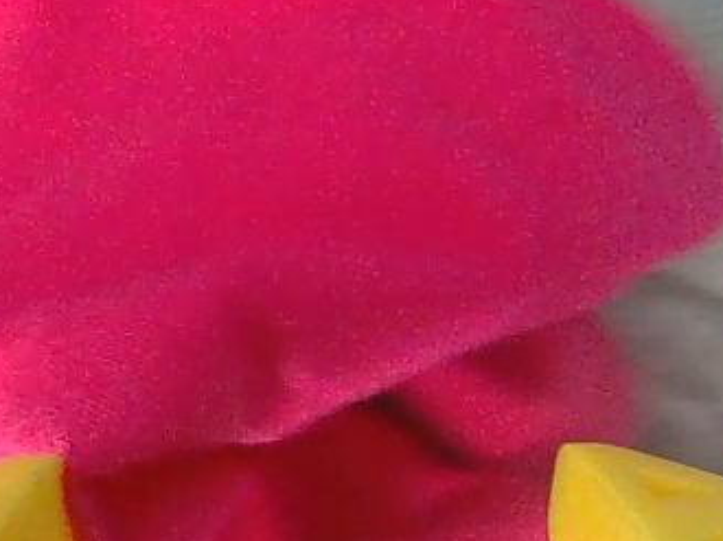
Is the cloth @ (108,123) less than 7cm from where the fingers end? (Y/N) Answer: N
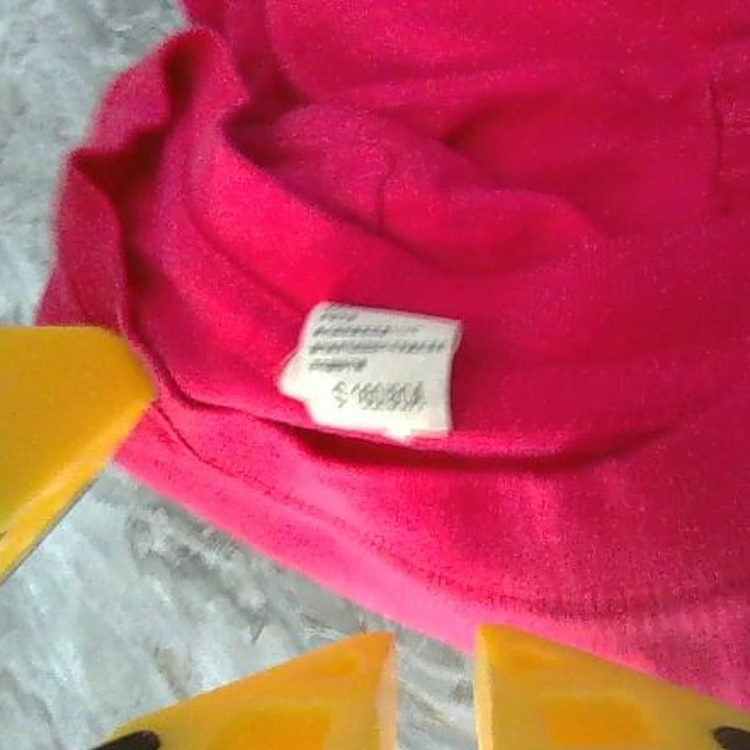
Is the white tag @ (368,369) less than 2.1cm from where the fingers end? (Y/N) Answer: N
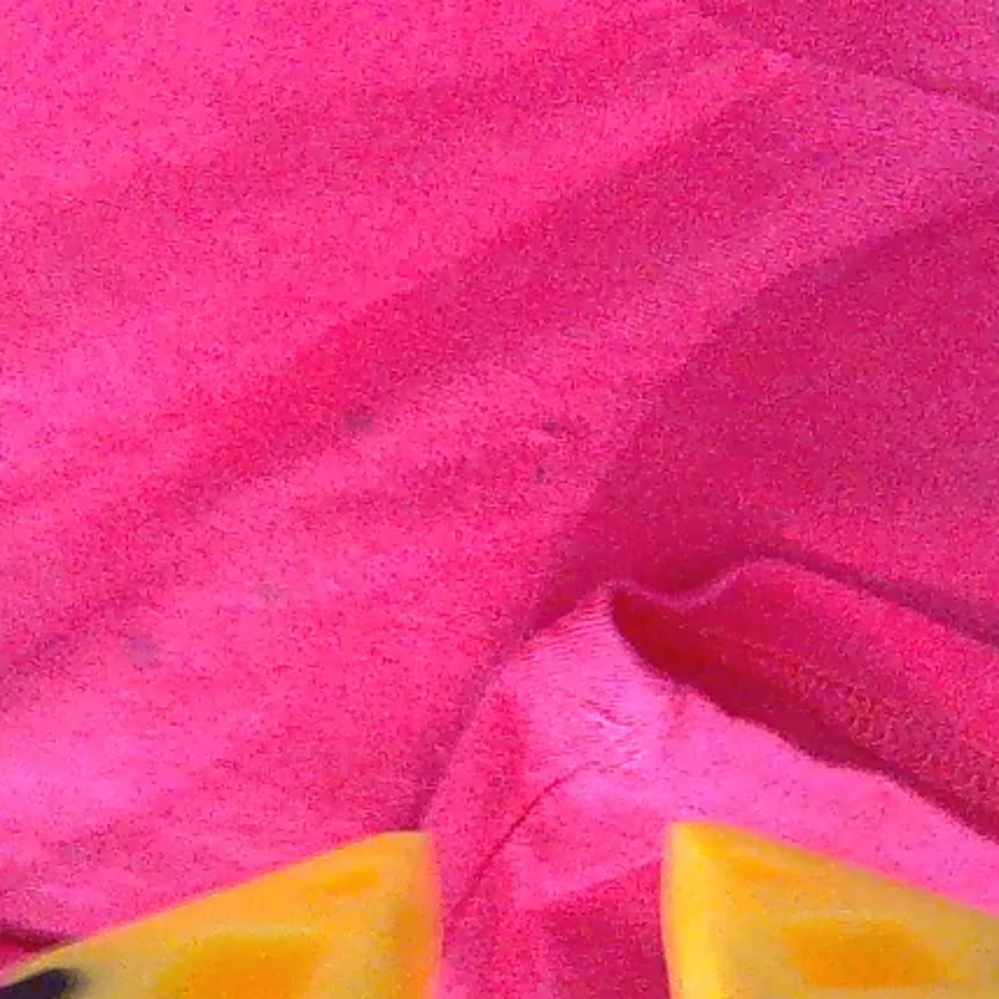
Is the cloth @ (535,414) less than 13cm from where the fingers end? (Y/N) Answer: Y
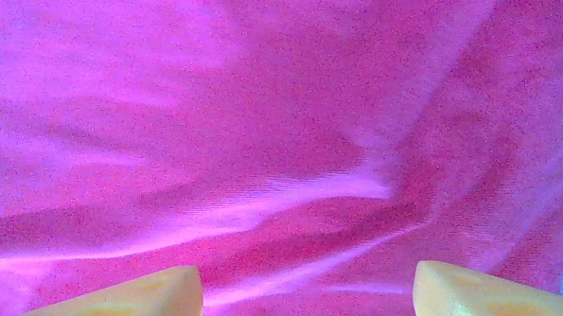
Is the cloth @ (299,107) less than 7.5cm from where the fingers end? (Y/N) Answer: Y
